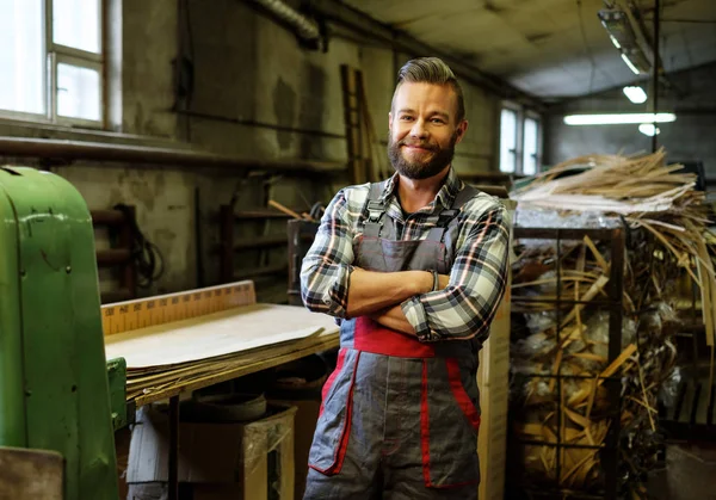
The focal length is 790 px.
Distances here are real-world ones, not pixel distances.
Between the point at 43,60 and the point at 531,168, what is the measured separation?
41.4ft

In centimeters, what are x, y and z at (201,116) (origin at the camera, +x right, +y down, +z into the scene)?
(-118, -100, 595)

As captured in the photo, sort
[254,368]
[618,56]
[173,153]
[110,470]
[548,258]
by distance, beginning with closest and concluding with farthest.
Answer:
[110,470], [254,368], [548,258], [173,153], [618,56]

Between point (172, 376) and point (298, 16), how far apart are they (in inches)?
211

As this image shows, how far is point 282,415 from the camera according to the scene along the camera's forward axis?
2.70m

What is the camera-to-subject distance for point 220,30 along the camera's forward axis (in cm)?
607

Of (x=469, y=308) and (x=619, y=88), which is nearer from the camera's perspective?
(x=469, y=308)

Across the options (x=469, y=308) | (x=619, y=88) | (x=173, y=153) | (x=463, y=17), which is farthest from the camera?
(x=619, y=88)

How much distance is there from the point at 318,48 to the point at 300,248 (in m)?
4.65

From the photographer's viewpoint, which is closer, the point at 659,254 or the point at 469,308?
the point at 469,308

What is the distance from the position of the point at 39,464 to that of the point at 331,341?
1676 millimetres

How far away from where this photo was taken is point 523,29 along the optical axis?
10047 millimetres

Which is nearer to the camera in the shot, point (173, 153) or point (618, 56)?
point (173, 153)

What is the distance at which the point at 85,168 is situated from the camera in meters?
4.79

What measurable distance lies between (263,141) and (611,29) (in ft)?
10.4

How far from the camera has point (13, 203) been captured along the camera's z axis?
48.3 inches

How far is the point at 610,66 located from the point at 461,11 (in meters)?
6.07

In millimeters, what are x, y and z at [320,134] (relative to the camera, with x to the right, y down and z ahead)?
(-375, -1155, 7922)

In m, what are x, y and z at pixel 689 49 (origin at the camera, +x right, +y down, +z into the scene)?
(5.73, -3.47, 13.73)

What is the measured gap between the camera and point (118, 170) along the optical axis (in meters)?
5.11

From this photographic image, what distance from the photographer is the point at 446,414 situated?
183 centimetres

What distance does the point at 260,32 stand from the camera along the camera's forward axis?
6691mm

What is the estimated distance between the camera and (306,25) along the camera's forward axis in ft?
23.2
